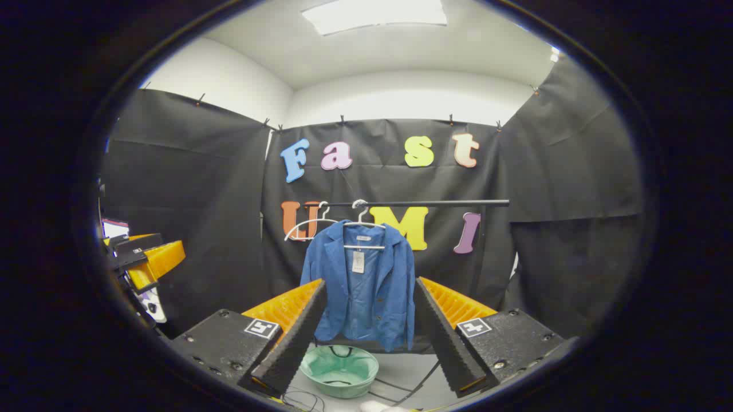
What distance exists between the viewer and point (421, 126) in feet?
3.81

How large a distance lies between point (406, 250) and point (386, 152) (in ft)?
2.62

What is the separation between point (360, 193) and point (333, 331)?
2.942 ft

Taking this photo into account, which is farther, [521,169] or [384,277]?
[521,169]

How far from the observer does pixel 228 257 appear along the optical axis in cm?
94.2

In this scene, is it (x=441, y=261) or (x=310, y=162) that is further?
(x=310, y=162)

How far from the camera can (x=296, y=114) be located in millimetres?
1743

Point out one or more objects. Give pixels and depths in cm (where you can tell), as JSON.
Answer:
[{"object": "jacket", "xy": [361, 286], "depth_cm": 68.9}, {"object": "hamper", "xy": [339, 370]}]

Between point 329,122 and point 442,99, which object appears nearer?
point 329,122

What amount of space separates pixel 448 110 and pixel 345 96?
1.10 metres

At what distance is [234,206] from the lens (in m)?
1.02

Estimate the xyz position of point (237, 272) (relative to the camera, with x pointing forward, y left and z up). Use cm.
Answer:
(95.5, 89.1, -47.6)

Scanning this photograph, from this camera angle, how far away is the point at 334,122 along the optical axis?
1.25 m

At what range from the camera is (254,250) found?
1082 millimetres

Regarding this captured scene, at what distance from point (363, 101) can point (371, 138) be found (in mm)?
809

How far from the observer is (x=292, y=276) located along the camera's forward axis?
3.841 feet

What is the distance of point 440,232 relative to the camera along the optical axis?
3.474 feet

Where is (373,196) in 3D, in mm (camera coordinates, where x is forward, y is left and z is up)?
(1132, -28, 96)
